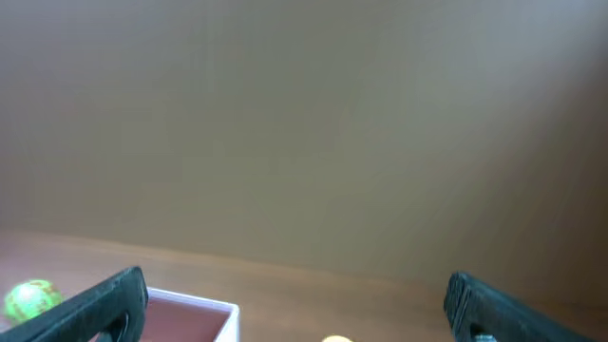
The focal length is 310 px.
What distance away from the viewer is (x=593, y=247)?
1.865ft

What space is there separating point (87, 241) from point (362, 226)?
2.072 feet

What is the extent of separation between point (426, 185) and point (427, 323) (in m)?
0.241

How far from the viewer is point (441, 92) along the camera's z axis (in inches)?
21.02

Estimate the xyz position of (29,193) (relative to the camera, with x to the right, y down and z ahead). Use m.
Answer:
(-0.646, 0.056, 0.726)

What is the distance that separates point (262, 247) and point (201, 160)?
227mm

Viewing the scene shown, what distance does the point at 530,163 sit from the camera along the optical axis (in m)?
0.546

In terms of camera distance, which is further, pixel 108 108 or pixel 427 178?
pixel 108 108

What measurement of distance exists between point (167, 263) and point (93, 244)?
20.4 cm

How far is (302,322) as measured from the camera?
1.665ft

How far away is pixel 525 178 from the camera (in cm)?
55.4

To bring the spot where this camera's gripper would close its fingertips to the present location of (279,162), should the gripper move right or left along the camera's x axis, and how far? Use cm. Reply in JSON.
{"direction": "left", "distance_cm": 4.2}

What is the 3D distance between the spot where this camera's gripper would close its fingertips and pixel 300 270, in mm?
588

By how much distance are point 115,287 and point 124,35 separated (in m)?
0.651

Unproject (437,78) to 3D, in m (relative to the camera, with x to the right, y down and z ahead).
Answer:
(0.235, -0.158, 0.528)

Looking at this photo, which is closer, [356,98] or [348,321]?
[348,321]

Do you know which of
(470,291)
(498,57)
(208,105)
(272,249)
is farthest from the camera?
(272,249)

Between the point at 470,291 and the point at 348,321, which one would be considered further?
the point at 348,321

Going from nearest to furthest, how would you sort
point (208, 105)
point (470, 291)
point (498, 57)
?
point (470, 291) < point (498, 57) < point (208, 105)

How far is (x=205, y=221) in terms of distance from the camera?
2.207 feet

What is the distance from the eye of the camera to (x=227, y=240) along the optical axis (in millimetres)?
677

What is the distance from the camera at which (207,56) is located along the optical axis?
22.59 inches

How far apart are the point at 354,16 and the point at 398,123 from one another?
0.656 feet

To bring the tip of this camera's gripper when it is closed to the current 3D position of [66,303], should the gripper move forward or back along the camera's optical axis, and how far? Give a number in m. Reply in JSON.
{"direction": "back", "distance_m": 0.026}

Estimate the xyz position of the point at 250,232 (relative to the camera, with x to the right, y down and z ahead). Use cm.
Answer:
(-10.9, 13.4, 66.3)

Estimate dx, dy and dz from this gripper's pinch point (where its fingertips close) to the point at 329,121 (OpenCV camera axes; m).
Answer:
(0.052, -0.126, 0.480)

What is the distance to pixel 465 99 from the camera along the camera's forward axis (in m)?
0.531
